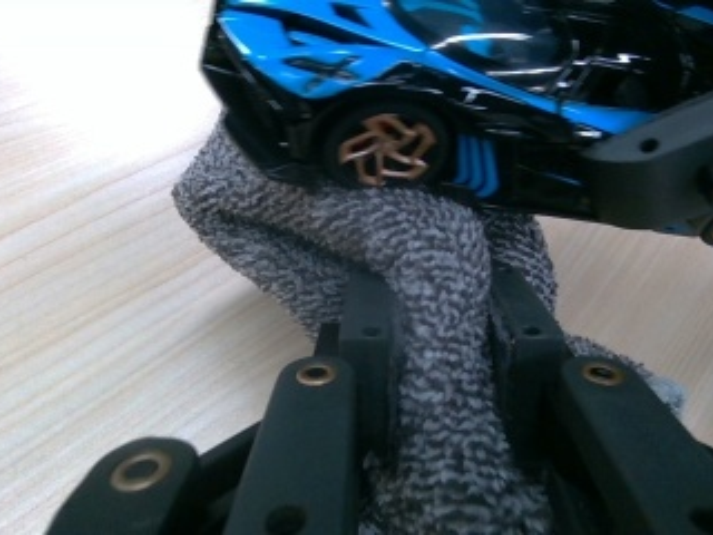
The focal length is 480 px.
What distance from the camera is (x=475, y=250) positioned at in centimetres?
8.8

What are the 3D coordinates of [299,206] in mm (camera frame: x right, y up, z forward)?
(-11, 12, 97)

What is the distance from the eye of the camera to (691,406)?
0.605 feet

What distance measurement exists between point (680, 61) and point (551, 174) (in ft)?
0.117

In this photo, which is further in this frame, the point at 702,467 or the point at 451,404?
the point at 451,404

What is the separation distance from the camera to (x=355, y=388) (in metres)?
0.068

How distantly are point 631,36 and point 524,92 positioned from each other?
0.029 meters

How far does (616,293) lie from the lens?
0.687 feet

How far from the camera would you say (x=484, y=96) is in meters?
0.090

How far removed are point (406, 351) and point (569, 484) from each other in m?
0.030

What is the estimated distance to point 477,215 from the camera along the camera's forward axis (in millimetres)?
92

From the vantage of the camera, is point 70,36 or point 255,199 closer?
point 255,199

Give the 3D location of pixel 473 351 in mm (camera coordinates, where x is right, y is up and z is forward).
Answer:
(20, -14, 79)

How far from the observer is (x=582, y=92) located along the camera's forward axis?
0.093 metres

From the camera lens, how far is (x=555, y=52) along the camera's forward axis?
0.309ft

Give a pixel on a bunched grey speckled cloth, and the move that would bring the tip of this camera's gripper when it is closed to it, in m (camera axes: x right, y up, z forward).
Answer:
[404,255], offset (-0.008, 0.009, -0.025)

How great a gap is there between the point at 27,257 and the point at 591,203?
18.8 cm

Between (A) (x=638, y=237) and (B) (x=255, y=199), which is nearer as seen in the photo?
(B) (x=255, y=199)
